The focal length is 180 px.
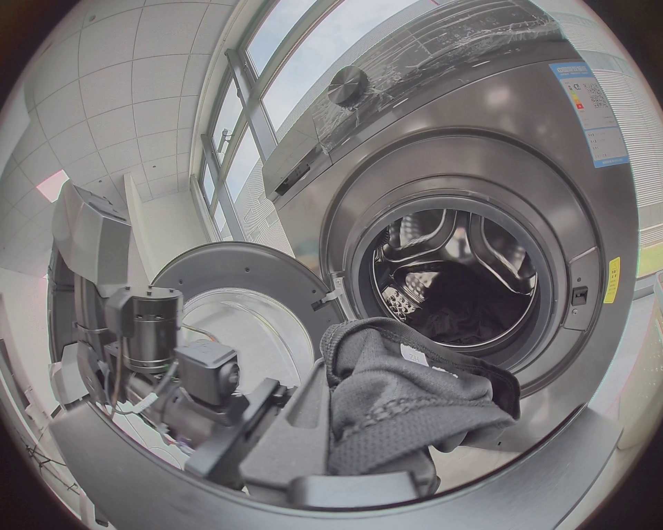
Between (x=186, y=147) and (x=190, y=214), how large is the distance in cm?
140.0

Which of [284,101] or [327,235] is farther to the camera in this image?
[284,101]

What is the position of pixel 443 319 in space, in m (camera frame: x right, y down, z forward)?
(0.247, 0.122, 0.352)

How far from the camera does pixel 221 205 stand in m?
2.252

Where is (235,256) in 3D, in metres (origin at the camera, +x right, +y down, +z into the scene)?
(-0.170, -0.013, 0.292)

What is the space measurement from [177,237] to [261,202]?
248.0 centimetres

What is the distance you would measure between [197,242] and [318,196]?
3788 millimetres

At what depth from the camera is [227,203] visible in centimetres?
224.5

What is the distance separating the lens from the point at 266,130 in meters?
1.191

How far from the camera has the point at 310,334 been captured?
0.334m

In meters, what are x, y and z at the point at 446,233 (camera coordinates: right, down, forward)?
(0.303, -0.083, 0.424)

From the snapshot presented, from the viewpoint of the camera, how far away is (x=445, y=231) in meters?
0.424

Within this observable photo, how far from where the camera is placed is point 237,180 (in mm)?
1934

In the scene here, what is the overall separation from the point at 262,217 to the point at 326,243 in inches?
66.98

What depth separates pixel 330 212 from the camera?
0.298 metres

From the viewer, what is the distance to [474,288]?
0.412 meters

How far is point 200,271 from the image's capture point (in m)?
0.271

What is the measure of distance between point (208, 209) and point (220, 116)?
6.358 feet

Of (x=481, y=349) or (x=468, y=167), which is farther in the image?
(x=481, y=349)

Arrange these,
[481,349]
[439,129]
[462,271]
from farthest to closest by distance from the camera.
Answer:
[462,271] → [481,349] → [439,129]

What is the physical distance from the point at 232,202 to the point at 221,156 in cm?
67.6

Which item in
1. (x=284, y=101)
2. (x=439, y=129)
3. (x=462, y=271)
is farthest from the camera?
(x=284, y=101)
